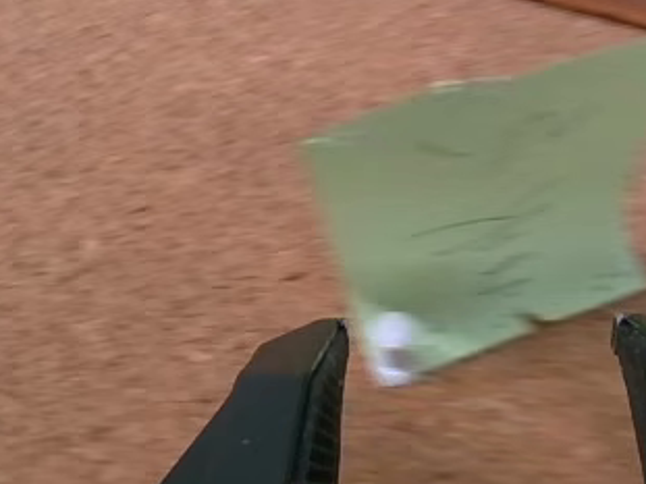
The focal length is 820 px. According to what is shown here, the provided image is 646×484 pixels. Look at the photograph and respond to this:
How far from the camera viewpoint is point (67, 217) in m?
0.159

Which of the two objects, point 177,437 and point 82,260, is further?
point 82,260

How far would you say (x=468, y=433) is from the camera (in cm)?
12.7

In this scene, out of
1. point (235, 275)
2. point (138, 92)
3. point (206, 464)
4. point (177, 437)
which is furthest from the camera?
point (138, 92)

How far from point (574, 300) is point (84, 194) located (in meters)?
0.095

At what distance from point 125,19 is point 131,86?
0.083 feet

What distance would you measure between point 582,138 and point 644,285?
0.037 m

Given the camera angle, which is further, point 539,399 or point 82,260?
point 82,260

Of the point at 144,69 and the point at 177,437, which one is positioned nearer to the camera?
the point at 177,437

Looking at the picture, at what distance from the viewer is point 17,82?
18.5 cm

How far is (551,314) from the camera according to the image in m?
0.139

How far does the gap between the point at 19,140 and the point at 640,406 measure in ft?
0.440

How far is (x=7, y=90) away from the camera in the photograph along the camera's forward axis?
18.4 centimetres

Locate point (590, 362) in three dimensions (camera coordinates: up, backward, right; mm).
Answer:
(-20, -134, 45)

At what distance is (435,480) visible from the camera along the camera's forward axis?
0.400ft

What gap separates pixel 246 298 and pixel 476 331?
0.133 feet

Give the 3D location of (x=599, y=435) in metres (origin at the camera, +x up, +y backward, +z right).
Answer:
(-0.031, -0.125, 0.044)

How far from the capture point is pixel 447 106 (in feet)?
0.364

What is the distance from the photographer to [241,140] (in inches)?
6.74

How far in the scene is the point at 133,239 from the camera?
15.5 centimetres

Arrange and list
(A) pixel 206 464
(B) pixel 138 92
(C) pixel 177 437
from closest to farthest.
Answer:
1. (A) pixel 206 464
2. (C) pixel 177 437
3. (B) pixel 138 92

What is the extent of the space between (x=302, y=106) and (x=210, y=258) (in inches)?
1.74

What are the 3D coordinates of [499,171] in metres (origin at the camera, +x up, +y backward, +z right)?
(0.011, -0.122, 0.027)
